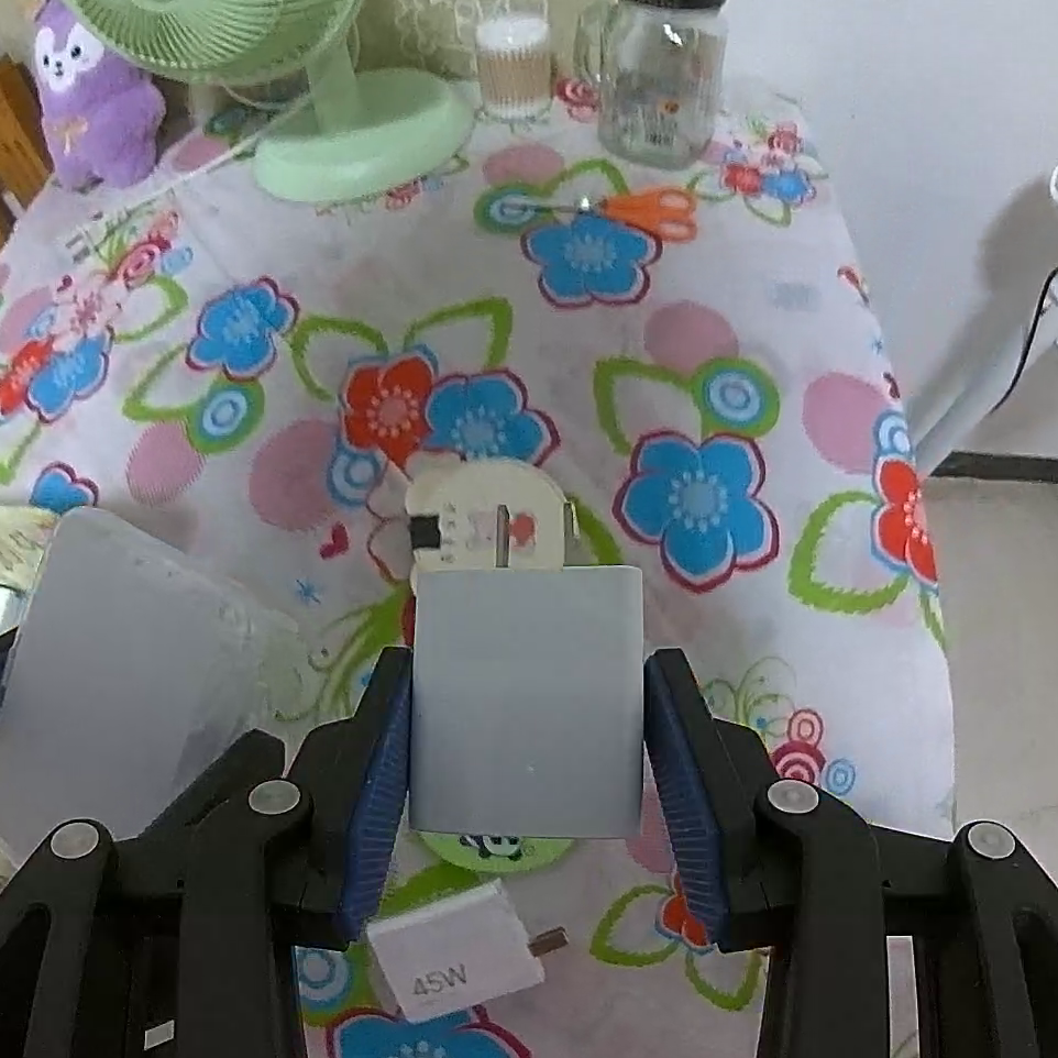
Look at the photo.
**In image pixels, stepping by dx = x of the purple plush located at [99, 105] minus x of the grey plug-in charger block located at [527, 660] moves you which way, right or left?**
Left.

**For the grey plug-in charger block located at [527, 660] to have a larger x coordinate than the purple plush, which way must the x-axis increase across the image: right or left?**
Right.

**Which would a lidar pulse from the camera bounce back from later: the grey plug-in charger block located at [527, 660] or the purple plush?**
The purple plush.

**Would a stick that only spans the distance from the camera to the purple plush be long enough to touch the grey plug-in charger block located at [527, 660] from the camera?**
Yes.

